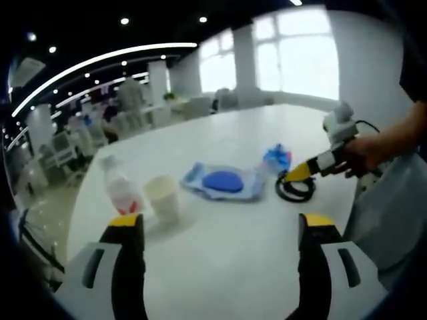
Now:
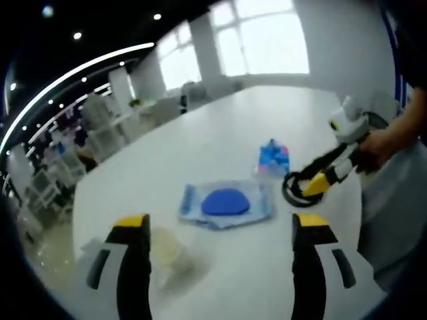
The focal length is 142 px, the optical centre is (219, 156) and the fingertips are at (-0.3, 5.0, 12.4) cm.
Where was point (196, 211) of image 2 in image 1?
[198, 182]
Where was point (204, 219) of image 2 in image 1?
[202, 188]
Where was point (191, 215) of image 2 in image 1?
[193, 183]
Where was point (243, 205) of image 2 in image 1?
[238, 185]
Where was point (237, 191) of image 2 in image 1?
[236, 175]
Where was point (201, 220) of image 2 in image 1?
[199, 188]
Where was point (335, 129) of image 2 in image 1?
[327, 131]
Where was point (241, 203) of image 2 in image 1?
[237, 184]
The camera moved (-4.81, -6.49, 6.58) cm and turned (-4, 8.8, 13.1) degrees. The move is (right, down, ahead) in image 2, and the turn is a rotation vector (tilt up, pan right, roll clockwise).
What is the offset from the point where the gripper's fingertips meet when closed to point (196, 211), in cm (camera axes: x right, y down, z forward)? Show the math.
Same point in image 1: (198, 182)
Lens distortion: too large to triangulate
Depth by eye: about 30.8 cm
Right of the camera: about -5.2 cm
Down from the camera: about 12.6 cm
From the fingertips = (right, down, depth) - fingertips = (-5.2, 12.6, 30.8) - (-0.3, 5.0, 12.4) = (-4.9, 7.6, 18.4) cm
Is that point where the fingertips would close? no
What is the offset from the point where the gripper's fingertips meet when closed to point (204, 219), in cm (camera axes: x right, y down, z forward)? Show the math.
Same point in image 1: (202, 188)
Lens distortion: too large to triangulate
Depth by eye: about 28.6 cm
Right of the camera: about -3.1 cm
Down from the camera: about 13.5 cm
From the fingertips = (right, down, depth) - fingertips = (-3.1, 13.5, 28.6) - (-0.3, 5.0, 12.4) = (-2.8, 8.5, 16.2) cm
Is that point where the fingertips would close? no
